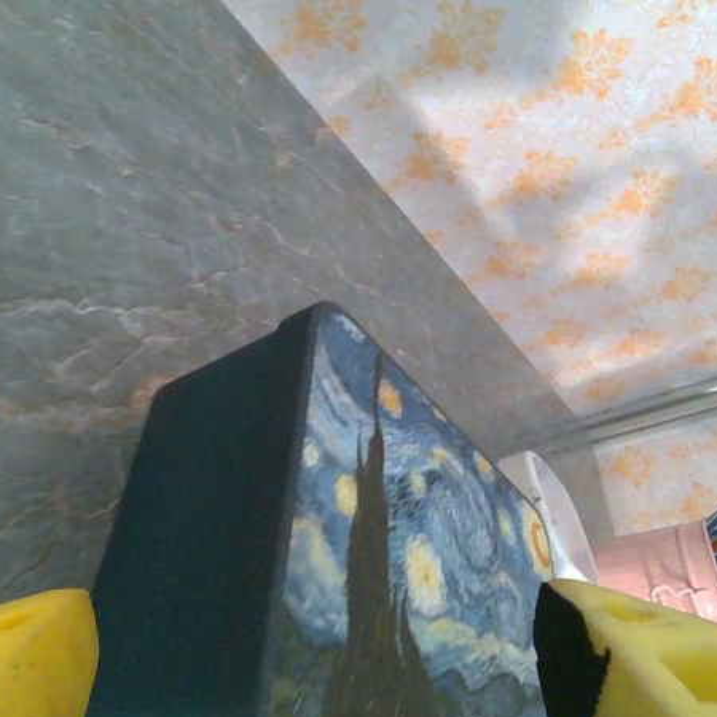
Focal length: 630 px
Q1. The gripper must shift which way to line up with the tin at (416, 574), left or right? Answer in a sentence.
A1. Measured against the claw, the tin at (416, 574) lies right.

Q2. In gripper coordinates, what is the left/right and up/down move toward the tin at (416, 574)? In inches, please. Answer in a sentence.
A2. The alignment correction needed for the tin at (416, 574) in the tool frame is 1.1 inches to the right and 2.1 inches down.

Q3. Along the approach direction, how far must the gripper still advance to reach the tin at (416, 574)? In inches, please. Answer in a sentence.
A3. Along where the gripper points, the separation between its tips and the tin at (416, 574) is 2.6 inches.

